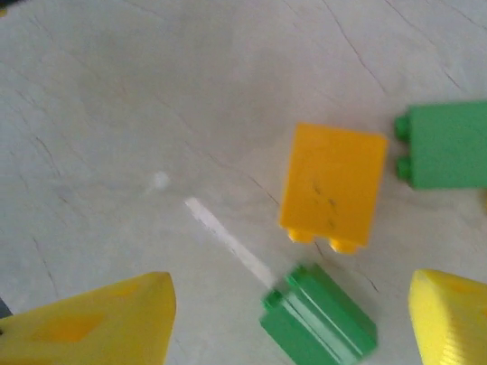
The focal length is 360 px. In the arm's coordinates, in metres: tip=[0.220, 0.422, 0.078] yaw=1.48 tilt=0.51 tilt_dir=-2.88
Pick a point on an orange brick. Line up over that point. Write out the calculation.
Orange brick: pixel (332, 188)
Going straight down, the gripper lands at: (317, 238)
Offset right in the picture ≈ 0.009 m
Offset up in the picture ≈ 0.024 m
Picture right, in the arm's axes = (cos(yaw), sin(yaw)) = (cos(1.48), sin(1.48)) = (0.091, 0.996)
Picture up, in the arm's axes = (-sin(yaw), cos(yaw)) = (-0.996, 0.091)
Move = offset right × picture right + offset up × picture up = 0.009 × (0.091, 0.996) + 0.024 × (-0.996, 0.091) = (-0.023, 0.011) m
New position = tip + move = (0.220, 0.422) + (-0.023, 0.011) = (0.197, 0.433) m
Distance to move = √((-0.023)² + 0.011²) = 0.025 m
Lined up before moving (within 0.02 m)? 0.025 ≥ 0.02, so no
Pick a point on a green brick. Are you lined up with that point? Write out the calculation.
Green brick: pixel (319, 318)
Going straight down, the gripper lands at: (317, 238)
Offset right in the picture ≈ 0.002 m
Offset up in the picture ≈ -0.029 m
Picture right, in the arm's axes = (cos(yaw), sin(yaw)) = (cos(1.48), sin(1.48)) = (0.091, 0.996)
Picture up, in the arm's axes = (-sin(yaw), cos(yaw)) = (-0.996, 0.091)
Move = offset right × picture right + offset up × picture up = 0.002 × (0.091, 0.996) + (-0.029) × (-0.996, 0.091) = (0.029, -0.001) m
New position = tip + move = (0.220, 0.422) + (0.029, -0.001) = (0.249, 0.421) m
Distance to move = √(0.029² + (-0.001)²) = 0.029 m
Lined up (within 0.02 m)? 0.029 ≥ 0.02, so no
